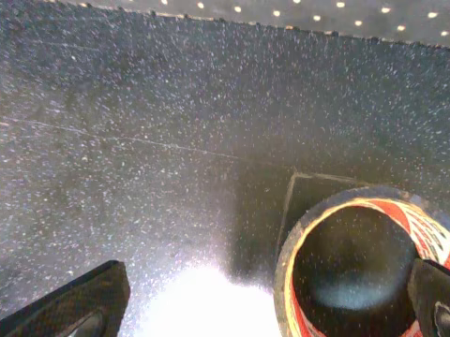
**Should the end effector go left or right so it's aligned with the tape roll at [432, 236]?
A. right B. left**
A.

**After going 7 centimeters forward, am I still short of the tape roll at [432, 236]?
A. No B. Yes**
A.

